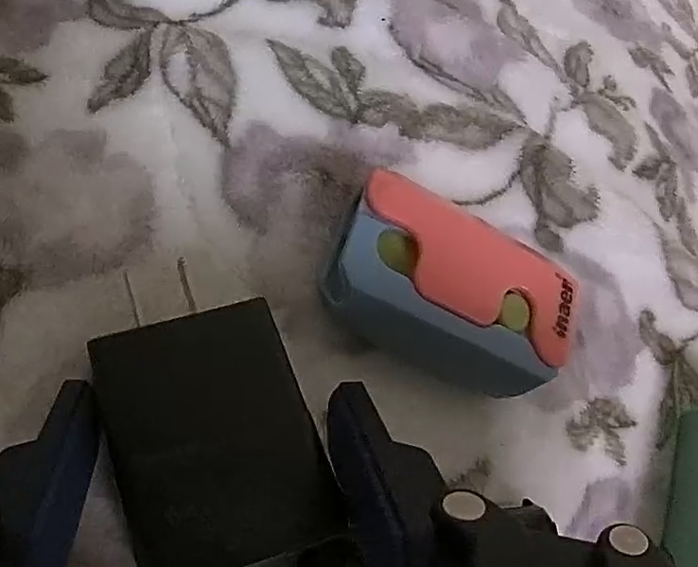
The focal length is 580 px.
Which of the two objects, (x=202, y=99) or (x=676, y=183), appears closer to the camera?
(x=202, y=99)

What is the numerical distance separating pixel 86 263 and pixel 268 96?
71mm

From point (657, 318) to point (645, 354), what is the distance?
0.016m

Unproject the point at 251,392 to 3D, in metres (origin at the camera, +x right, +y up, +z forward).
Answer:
(-0.018, -0.021, 0.110)

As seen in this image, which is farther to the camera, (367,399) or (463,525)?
(367,399)

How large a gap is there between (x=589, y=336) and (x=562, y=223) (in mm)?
38

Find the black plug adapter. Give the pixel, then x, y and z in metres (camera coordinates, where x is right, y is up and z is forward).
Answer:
(212, 440), at (-0.025, -0.030, 0.105)

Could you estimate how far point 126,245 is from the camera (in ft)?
0.438

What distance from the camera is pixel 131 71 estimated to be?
146mm

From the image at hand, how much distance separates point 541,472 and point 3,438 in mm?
146

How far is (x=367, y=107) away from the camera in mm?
172

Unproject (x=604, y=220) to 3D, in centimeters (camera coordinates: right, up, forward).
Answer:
(9.5, 2.1, 19.7)

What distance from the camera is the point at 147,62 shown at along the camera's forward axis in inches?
5.86

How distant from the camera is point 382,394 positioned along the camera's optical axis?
149 mm

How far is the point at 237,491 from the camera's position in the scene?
0.103m

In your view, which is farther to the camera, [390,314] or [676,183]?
[676,183]

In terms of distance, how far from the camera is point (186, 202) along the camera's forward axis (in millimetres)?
142

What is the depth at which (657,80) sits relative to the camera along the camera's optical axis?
25.3cm
